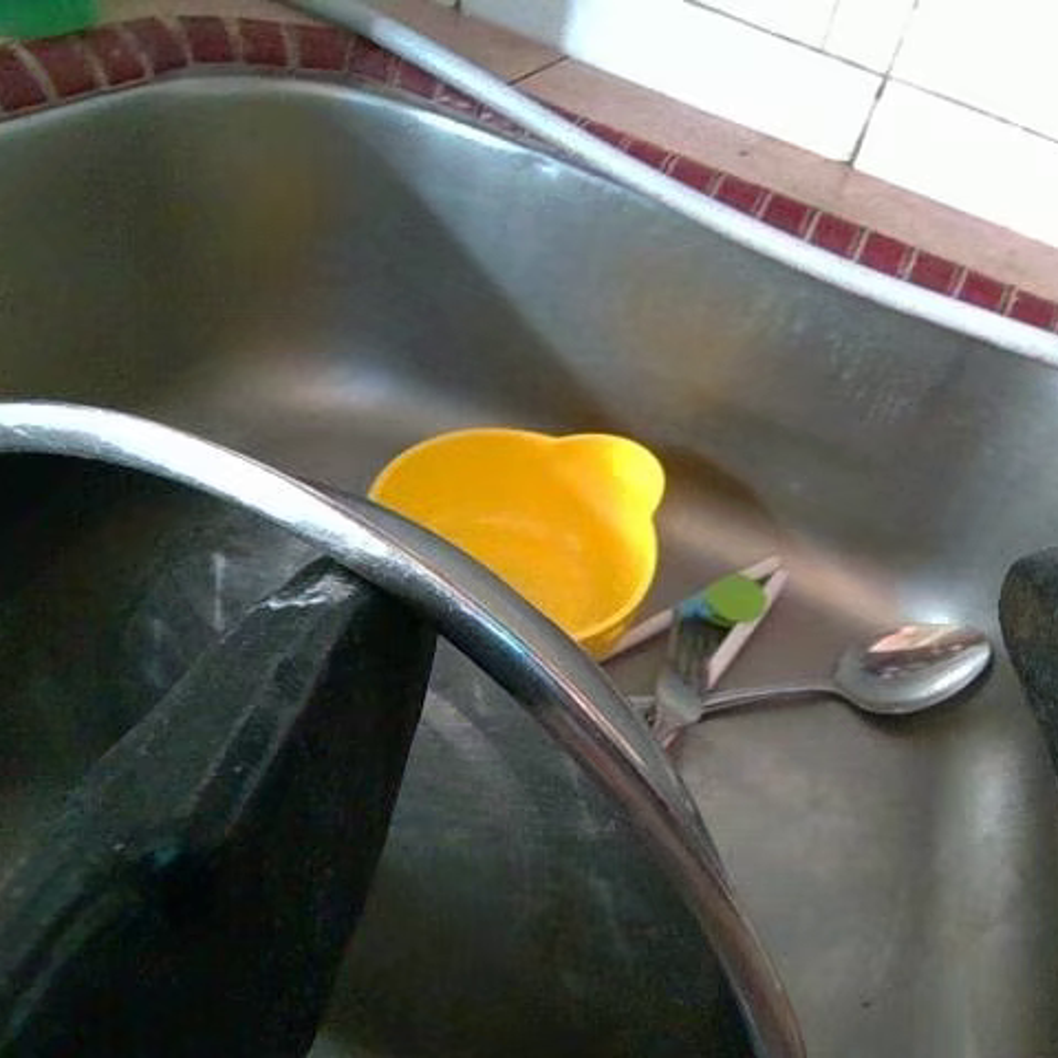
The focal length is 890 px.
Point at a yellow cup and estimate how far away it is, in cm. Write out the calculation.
Position in the image: (527, 519)
Opposite edges: (448, 432), (655, 575)
Apparent size = sqrt((655 - 448)**2 + (575 - 432)**2) = 252 px
Actual size ~ 9.2 cm
Distance = focal length * actual size / apparent size = 890 * 9.2 / 252 = 32.5 cm
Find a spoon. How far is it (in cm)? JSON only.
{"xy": [902, 662], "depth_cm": 35.1}
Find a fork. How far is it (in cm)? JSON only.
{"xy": [679, 662], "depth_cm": 34.3}
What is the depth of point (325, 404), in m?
0.375
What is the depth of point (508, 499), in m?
0.334
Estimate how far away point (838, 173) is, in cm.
36.0
